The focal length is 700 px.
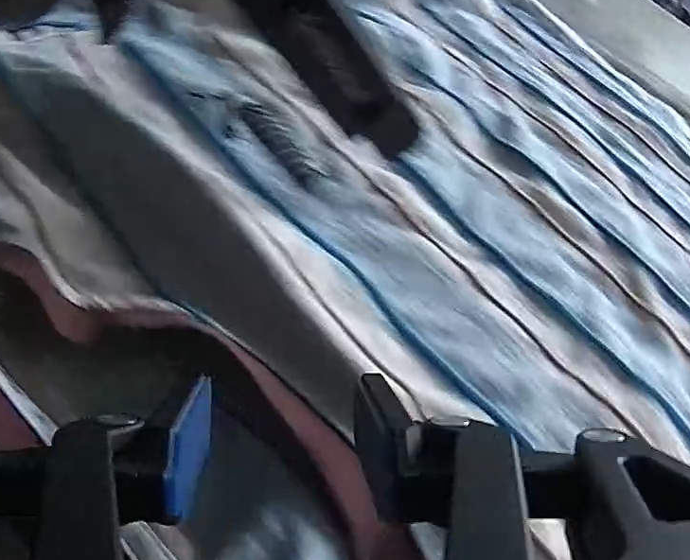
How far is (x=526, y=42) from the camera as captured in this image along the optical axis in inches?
15.98

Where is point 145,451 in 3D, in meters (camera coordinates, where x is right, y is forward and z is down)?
(-0.028, 0.095, 0.025)

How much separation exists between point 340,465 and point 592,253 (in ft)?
0.535

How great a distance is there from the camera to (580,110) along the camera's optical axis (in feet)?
1.217

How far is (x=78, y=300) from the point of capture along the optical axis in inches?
6.79

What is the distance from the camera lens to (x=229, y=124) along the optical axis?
0.832 feet

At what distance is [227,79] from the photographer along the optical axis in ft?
0.886

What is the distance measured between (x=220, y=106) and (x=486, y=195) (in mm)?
113

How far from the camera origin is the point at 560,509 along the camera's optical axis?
0.089 metres

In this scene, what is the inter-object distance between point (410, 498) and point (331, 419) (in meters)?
0.084

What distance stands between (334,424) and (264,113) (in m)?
0.135

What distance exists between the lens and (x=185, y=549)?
0.153 meters

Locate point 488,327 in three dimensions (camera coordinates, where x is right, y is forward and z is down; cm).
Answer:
(4.8, 23.2, 1.6)

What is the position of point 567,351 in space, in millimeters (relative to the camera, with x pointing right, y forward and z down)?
(78, 239, 26)

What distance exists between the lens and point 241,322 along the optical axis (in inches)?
7.50

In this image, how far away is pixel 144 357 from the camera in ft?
0.578

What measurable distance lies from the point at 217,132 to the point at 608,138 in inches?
8.76

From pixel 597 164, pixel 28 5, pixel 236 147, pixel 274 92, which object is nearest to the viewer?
pixel 28 5

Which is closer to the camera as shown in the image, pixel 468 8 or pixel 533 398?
pixel 533 398

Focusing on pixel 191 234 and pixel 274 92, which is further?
pixel 274 92

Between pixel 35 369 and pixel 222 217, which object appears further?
pixel 222 217

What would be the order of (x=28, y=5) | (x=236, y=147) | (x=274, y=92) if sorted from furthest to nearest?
(x=274, y=92) > (x=236, y=147) > (x=28, y=5)

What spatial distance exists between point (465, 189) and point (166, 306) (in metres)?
0.147
